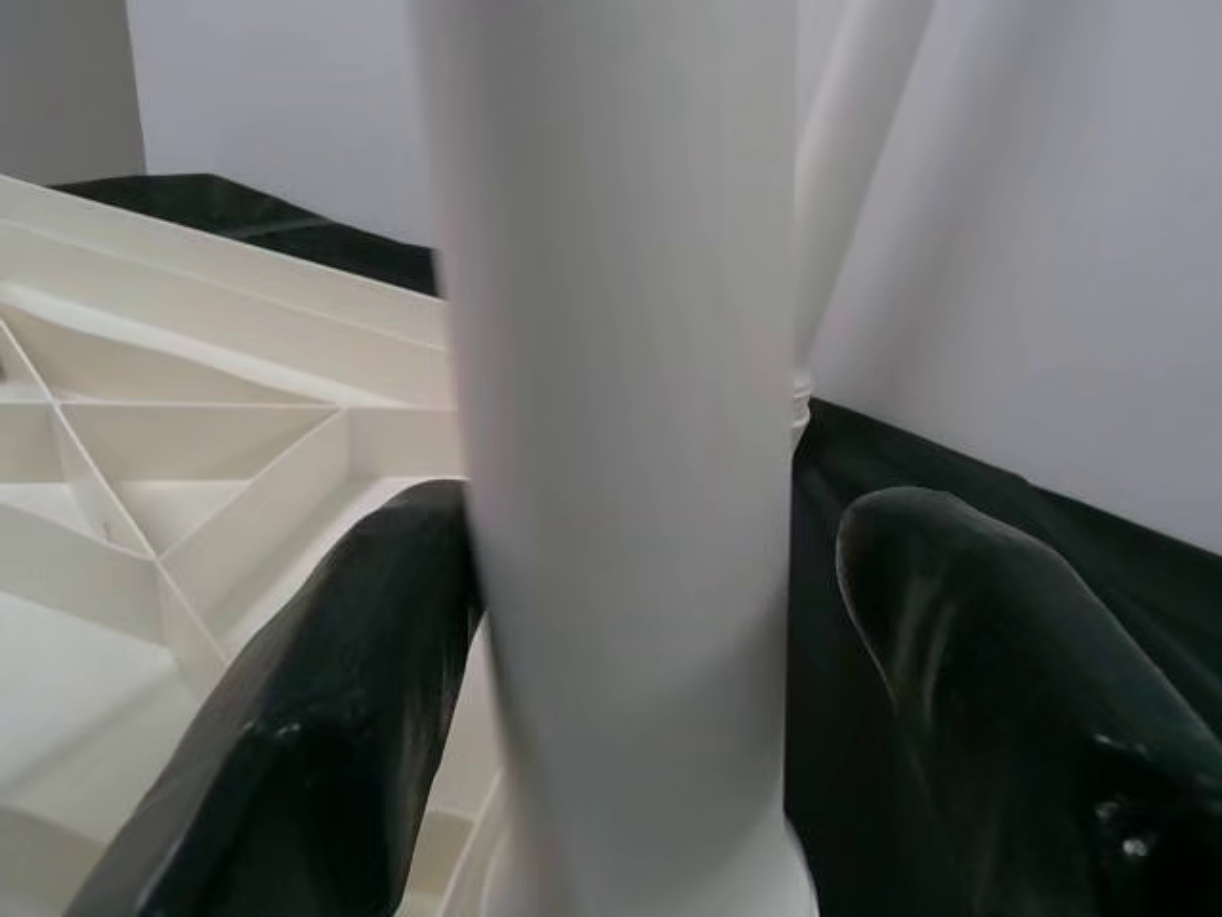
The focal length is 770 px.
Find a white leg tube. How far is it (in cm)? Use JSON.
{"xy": [613, 138], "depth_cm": 6.1}
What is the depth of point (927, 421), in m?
0.45
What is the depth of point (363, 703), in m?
0.06
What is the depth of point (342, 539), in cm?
7.4
